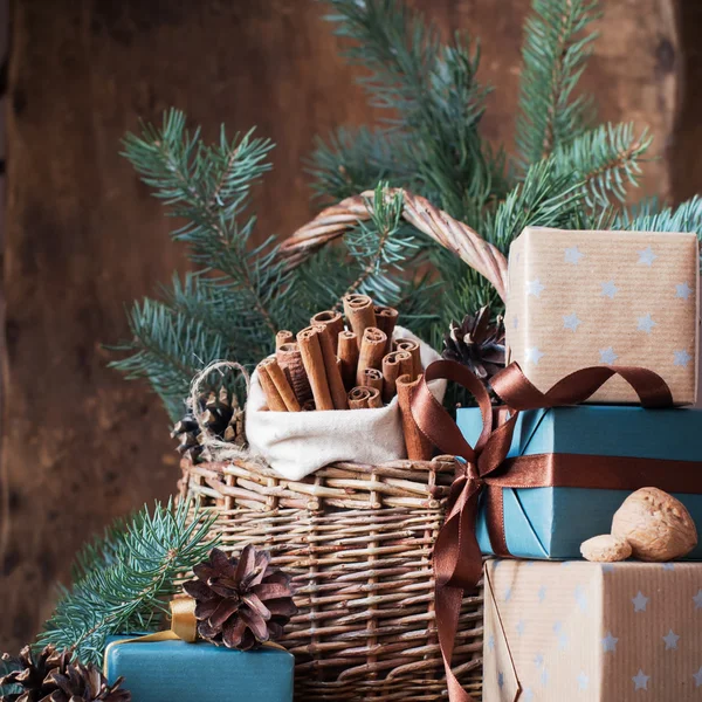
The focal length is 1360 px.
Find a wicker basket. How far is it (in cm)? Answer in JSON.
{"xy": [350, 572], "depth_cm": 72.8}
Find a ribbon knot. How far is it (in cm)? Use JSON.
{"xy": [494, 470], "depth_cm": 69.6}
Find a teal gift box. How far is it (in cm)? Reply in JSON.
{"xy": [594, 440], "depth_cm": 66.2}
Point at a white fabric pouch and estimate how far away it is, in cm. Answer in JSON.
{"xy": [330, 429], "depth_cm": 73.5}
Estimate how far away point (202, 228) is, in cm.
92.4
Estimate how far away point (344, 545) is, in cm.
72.9
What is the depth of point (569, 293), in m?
0.681
